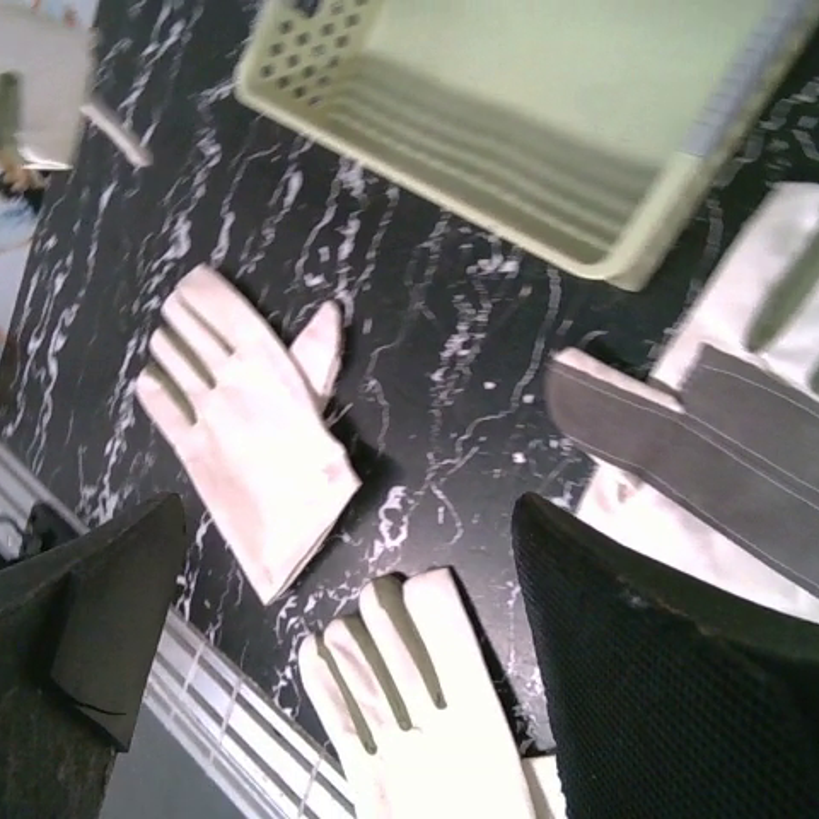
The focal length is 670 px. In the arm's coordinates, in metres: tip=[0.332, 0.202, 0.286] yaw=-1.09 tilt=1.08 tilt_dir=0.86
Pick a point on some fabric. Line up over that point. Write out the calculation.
Fabric: pixel (746, 453)
Where the gripper would land: (625, 493)
Error right in the picture ≈ 0.057 m
Error up in the picture ≈ 0.020 m
Picture right, in the arm's axes = (cos(yaw), sin(yaw)) = (cos(-1.09), sin(-1.09)) = (0.462, -0.887)
Picture up, in the arm's axes = (-sin(yaw), cos(yaw)) = (0.887, 0.462)
Move = error right · picture right + error up · picture up = 0.057 · (0.462, -0.887) + 0.020 · (0.887, 0.462) = (0.044, -0.041) m
Goal = tip + move = (0.332, 0.202) + (0.044, -0.041) = (0.376, 0.161) m
Length of the move = √(0.044² + (-0.041)²) = 0.060 m
Lined up before the move (within 0.02 m)? 0.060 ≥ 0.02, so no
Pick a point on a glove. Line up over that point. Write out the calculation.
Glove: pixel (394, 674)
Where the gripper would land: (625, 493)
Error right in the picture ≈ -0.151 m
Error up in the picture ≈ -0.119 m
Picture right, in the arm's axes = (cos(yaw), sin(yaw)) = (cos(-1.09), sin(-1.09)) = (0.462, -0.887)
Picture up, in the arm's axes = (-sin(yaw), cos(yaw)) = (0.887, 0.462)
Move = error right · picture right + error up · picture up = -0.151 · (0.462, -0.887) + (-0.119) · (0.887, 0.462) = (-0.175, 0.079) m
Goal = tip + move = (0.332, 0.202) + (-0.175, 0.079) = (0.157, 0.281) m
Length of the move = √((-0.175)² + 0.079²) = 0.192 m
Lined up before the move (within 0.02 m)? 0.192 ≥ 0.02, so no
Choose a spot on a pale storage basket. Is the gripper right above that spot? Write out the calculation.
Pale storage basket: pixel (572, 127)
Where the gripper would land: (625, 493)
Error right in the picture ≈ -0.022 m
Error up in the picture ≈ 0.213 m
Picture right, in the arm's axes = (cos(yaw), sin(yaw)) = (cos(-1.09), sin(-1.09)) = (0.462, -0.887)
Picture up, in the arm's axes = (-sin(yaw), cos(yaw)) = (0.887, 0.462)
Move = error right · picture right + error up · picture up = -0.022 · (0.462, -0.887) + 0.213 · (0.887, 0.462) = (0.179, 0.118) m
Goal = tip + move = (0.332, 0.202) + (0.179, 0.118) = (0.511, 0.320) m
Length of the move = √(0.179² + 0.118²) = 0.214 m
Lined up (within 0.02 m)? 0.214 ≥ 0.02, so no
